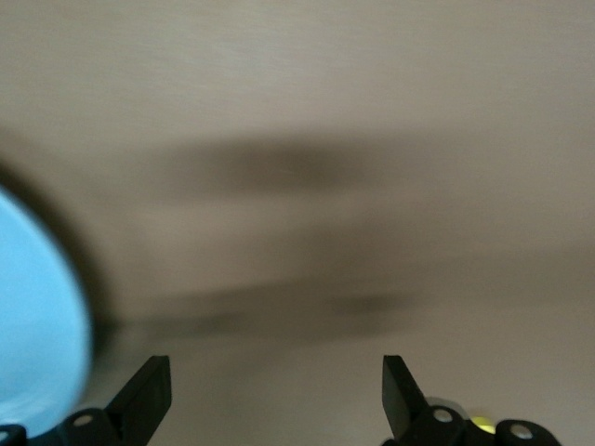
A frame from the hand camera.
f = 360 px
When you look at this photo, can you tell me which of the two, the surface at (84, 85) or the blue plate @ (37, 334), is positioned farther away from the camera that took it? the blue plate @ (37, 334)
When you look at this photo, can you tell me which of the two, the surface at (416, 431) or the surface at (134, 230), is positioned farther away from the camera that took it? the surface at (134, 230)
When you look at this photo, can you tell me which of the two, the surface at (574, 286) or the surface at (570, 124), is positioned farther away from the camera that took it? the surface at (574, 286)
When you look at this photo, can you tell me which of the two, the surface at (428, 21) or the surface at (429, 251), is positioned farther away from the camera that took it? the surface at (429, 251)
Next, the distance between the surface at (429, 251) and the blue plate @ (37, 334). Answer in centimeters. Roughly is fine. Don't use digits. twenty-three centimetres
How far apart, point to point, are the surface at (574, 286) and the surface at (570, 124)? Answer in centimeters. Roughly is fine. Don't use digits. ten centimetres
